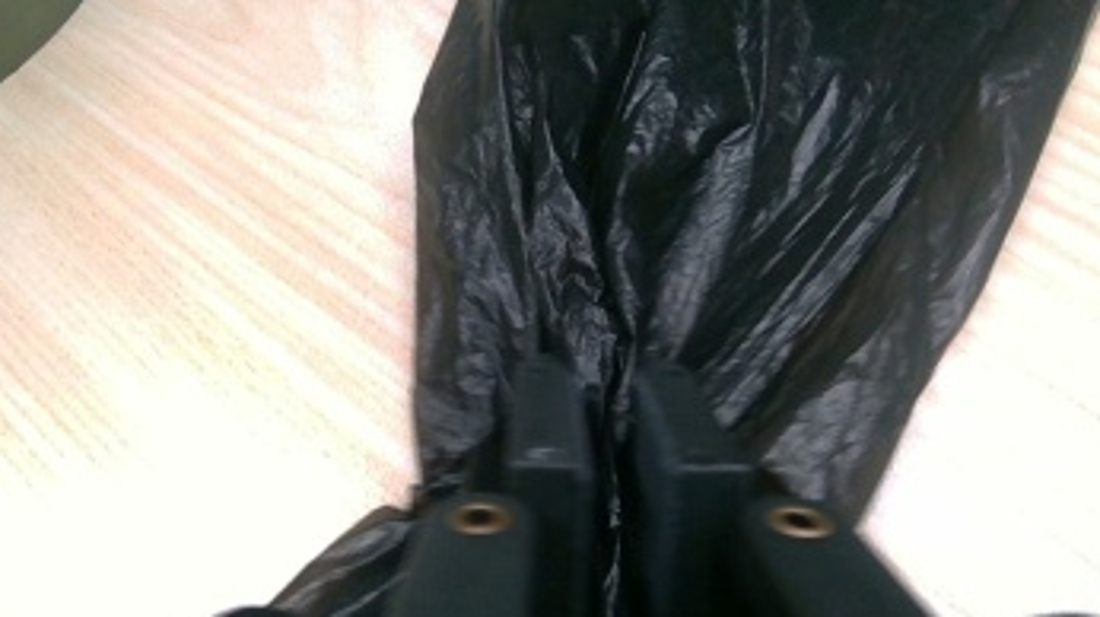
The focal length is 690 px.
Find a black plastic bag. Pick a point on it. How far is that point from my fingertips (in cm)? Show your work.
Where the fingertips would meet: pixel (581, 396), depth ≈ 11.2 cm
Black plastic bag: pixel (726, 151), depth ≈ 11.6 cm
Forward = object depth - fingertip depth = 11.6 - 11.2 = 0.4 cm
Right of the fingertips ≈ 2.5 cm
Down from the fingertips ≈ -4.1 cm
Straight-line distance = √(forward² + right² + down²) = √(0.4² + 2.5² + (-4.1)²) = 4.8 cm
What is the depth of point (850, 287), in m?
0.103
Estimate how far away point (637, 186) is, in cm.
11.2
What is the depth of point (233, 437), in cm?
11.7
